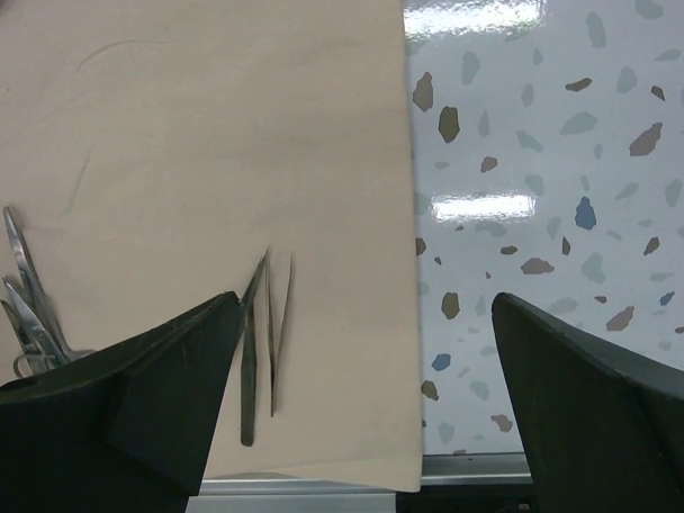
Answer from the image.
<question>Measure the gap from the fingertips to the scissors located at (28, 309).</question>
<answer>29.0 cm, roughly.</answer>
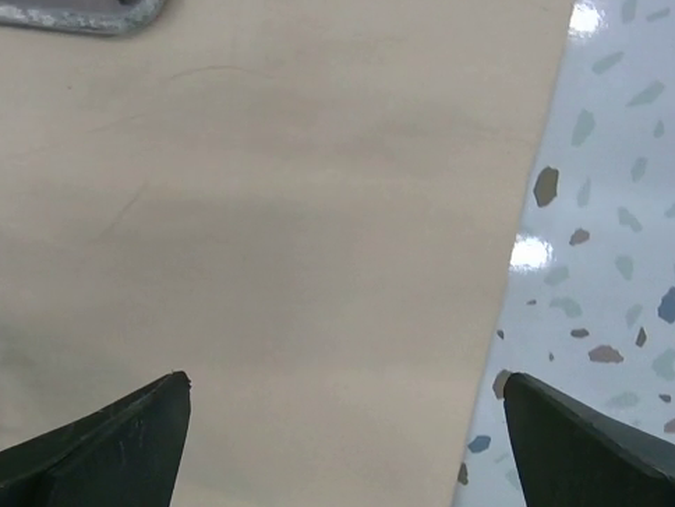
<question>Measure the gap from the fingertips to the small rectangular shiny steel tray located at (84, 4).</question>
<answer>23.2 cm, roughly.</answer>
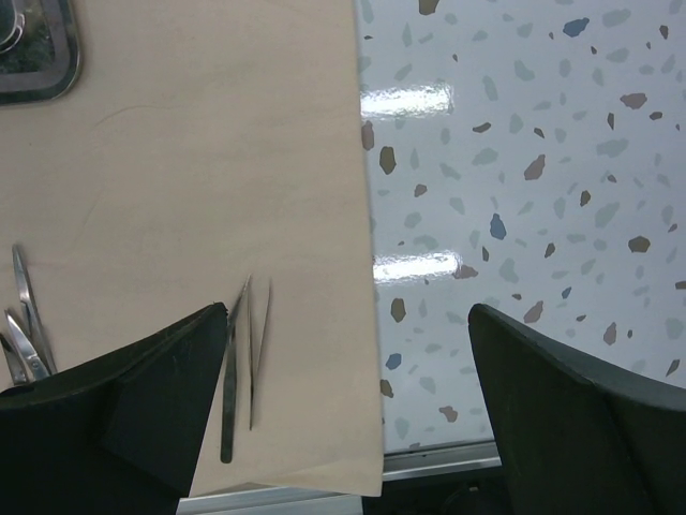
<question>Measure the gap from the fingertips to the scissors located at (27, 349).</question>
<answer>31.0 cm, roughly.</answer>
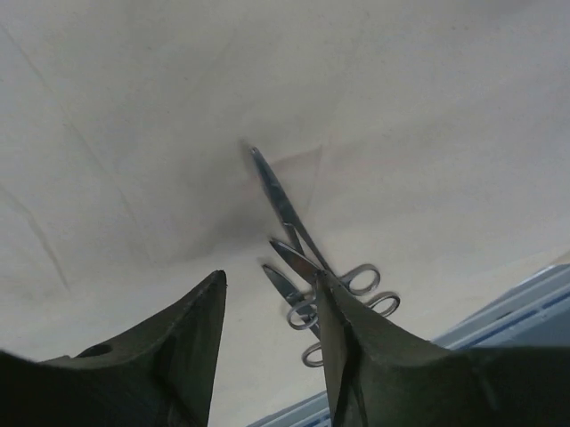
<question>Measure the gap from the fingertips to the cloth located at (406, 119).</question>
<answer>9.5 cm, roughly.</answer>
